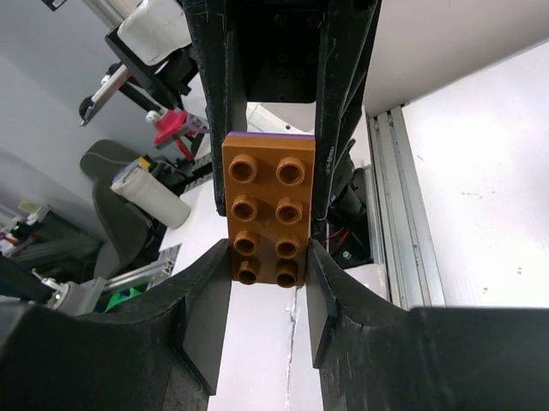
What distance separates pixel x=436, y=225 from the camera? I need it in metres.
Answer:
0.465 metres
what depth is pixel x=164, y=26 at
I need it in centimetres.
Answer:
35.5 centimetres
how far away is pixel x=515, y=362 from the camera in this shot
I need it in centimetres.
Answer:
3.1 centimetres
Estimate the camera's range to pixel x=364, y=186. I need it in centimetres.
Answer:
58.5 centimetres
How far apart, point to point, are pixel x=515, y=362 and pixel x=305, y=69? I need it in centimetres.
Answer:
16.2 centimetres
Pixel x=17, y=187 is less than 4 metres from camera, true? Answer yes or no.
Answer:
yes
